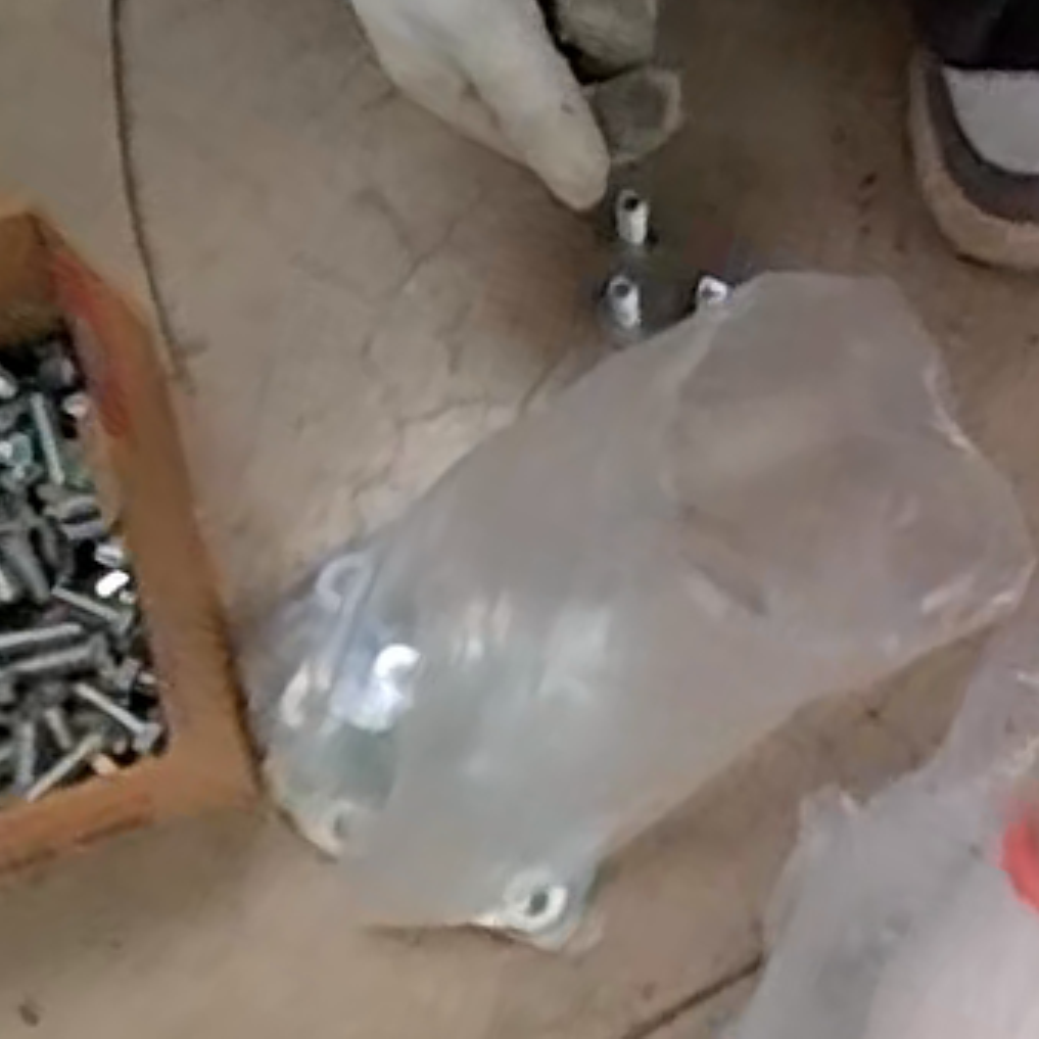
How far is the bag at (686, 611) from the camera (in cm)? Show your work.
Endpoints: (295, 829), (939, 348)
Real size ≈ 25.7 cm
Apparent size = √((939 - 295)² + (829 - 348)²) = 804 px
Focal length ≈ 1760 px
Depth = focal length × real size / apparent size = 1760 × 25.7 / 804 = 56.3 cm
